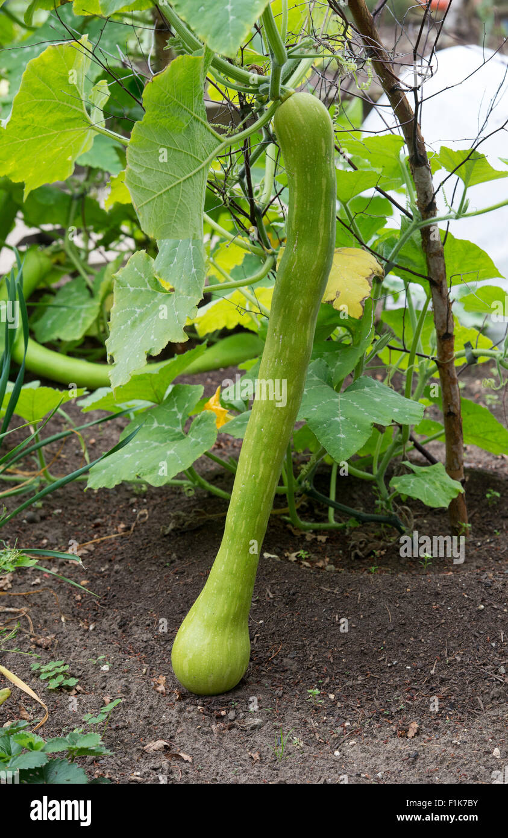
How long is it, the long green squash at (268, 424), in meters? Round it. Just the number.
Answer: 0.65
Find the depth of the long green squash at (268, 424). In meters, please. Round it. Just the number.
Answer: 1.14
